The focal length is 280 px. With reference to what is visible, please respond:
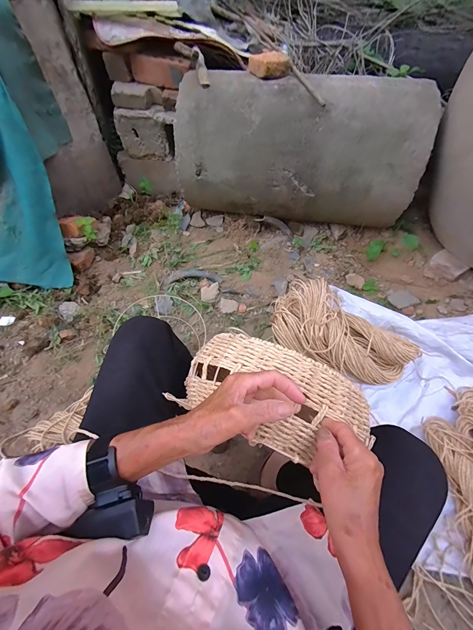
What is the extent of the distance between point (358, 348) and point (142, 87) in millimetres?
1307

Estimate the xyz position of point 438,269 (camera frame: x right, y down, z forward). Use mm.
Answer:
(837, -191, 1155)

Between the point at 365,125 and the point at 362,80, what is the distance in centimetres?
18.4

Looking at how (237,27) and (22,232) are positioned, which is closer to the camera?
(22,232)

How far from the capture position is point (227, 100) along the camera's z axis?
951mm

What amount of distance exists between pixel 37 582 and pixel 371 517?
268mm

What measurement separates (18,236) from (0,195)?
0.475 feet

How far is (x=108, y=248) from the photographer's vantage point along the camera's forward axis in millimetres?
1259

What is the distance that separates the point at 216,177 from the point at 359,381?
903 millimetres

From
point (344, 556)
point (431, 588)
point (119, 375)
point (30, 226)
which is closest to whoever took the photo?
point (344, 556)

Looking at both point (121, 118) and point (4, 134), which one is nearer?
point (4, 134)

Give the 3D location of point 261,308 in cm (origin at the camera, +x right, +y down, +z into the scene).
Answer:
(9.6, -2.6, 108.4)

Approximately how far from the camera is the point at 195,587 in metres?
0.245

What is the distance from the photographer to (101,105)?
1.227 metres

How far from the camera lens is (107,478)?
0.269 meters

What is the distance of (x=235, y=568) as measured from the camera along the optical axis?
26.5 cm

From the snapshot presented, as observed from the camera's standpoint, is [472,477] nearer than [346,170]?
Yes

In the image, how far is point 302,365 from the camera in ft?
1.214

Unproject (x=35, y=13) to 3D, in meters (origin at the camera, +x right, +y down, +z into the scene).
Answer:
(-0.648, -0.973, 0.898)

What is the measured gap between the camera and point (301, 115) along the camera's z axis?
929 millimetres

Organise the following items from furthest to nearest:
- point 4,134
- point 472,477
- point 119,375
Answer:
1. point 4,134
2. point 472,477
3. point 119,375

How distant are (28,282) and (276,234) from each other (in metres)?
1.056

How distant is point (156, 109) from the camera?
1152 millimetres
